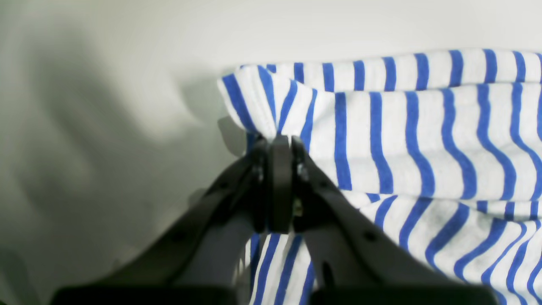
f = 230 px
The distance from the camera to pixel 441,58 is 13.6cm.
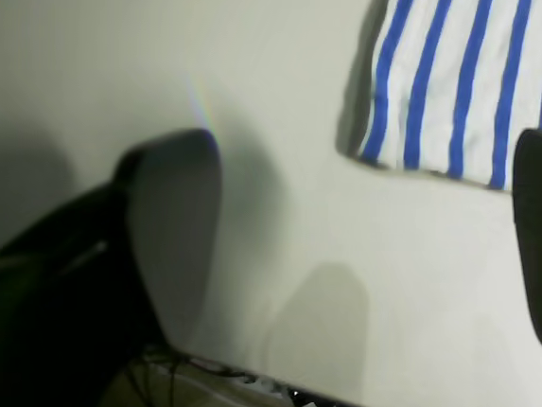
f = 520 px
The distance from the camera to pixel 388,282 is 16.9cm.
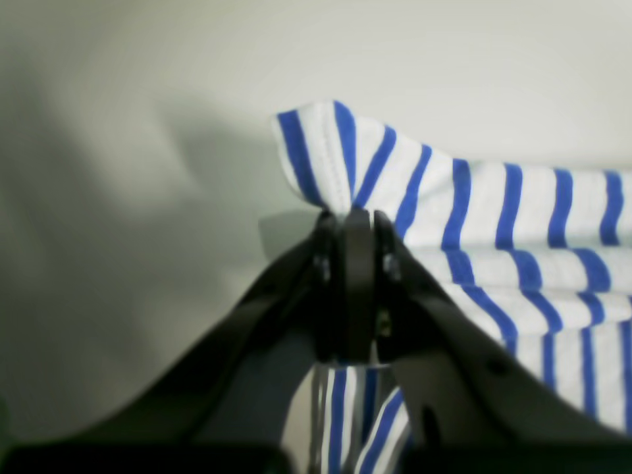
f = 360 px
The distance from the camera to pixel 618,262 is 15.7cm.
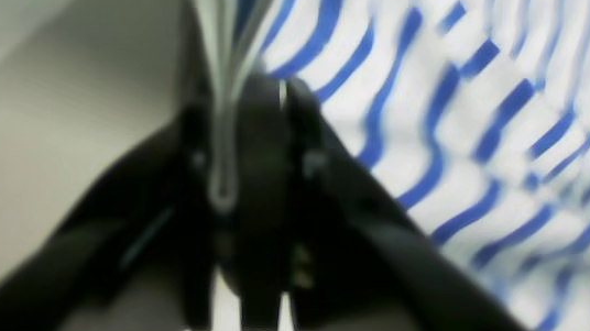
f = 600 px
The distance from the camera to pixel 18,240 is 17.4cm.
